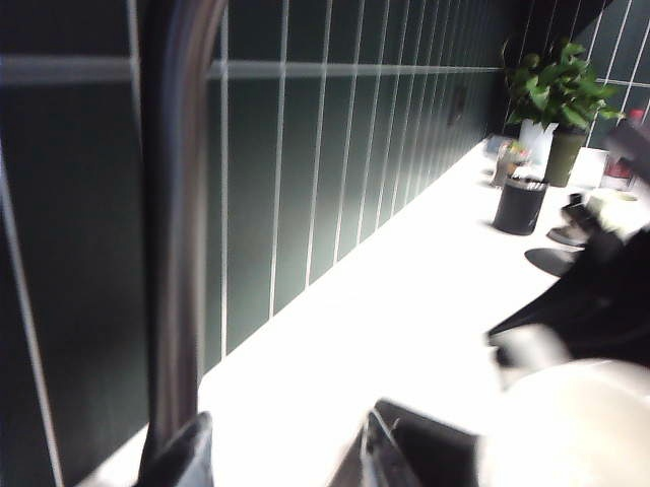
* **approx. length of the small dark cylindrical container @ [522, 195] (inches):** 4.4
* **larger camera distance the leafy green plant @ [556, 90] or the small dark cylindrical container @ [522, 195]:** leafy green plant
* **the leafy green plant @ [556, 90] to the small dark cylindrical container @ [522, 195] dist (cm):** 79.0
